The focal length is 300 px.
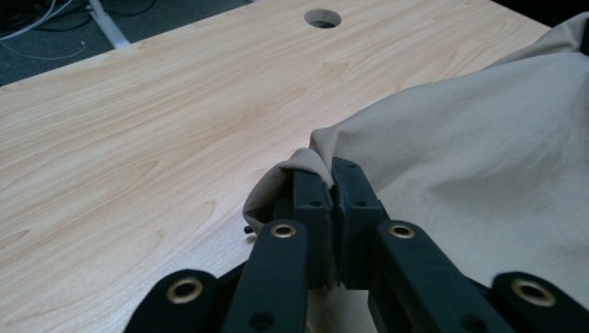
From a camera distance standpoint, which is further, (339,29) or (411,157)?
(339,29)

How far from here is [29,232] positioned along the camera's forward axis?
0.216 m

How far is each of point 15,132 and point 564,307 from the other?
0.370 meters

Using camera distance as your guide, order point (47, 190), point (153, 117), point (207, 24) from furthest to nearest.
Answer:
point (207, 24) > point (153, 117) > point (47, 190)

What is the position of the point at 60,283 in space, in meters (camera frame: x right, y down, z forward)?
(-0.154, 0.077, 0.197)

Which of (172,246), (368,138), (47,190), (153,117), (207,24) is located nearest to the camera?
(368,138)

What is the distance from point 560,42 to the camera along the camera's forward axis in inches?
7.64

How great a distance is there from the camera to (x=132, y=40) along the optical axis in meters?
1.422

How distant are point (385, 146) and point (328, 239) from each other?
0.096m

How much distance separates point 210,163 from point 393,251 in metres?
0.216

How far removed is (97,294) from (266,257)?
7.45 inches

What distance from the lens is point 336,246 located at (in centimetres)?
8.6

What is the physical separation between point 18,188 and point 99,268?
4.11 inches

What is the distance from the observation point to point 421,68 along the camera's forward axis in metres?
0.352

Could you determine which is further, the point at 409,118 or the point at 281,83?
the point at 281,83

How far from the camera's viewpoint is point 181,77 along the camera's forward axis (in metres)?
0.321

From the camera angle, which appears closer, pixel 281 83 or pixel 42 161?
pixel 42 161

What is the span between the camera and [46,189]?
0.236 meters

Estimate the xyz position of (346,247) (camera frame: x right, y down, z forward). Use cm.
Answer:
(1.4, 2.2, 8.1)

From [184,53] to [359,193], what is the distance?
32.5cm

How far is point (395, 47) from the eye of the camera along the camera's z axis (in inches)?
14.71

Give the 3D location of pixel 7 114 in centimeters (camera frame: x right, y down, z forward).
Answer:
(-26.7, -4.9, 27.9)

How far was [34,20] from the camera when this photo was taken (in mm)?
1447
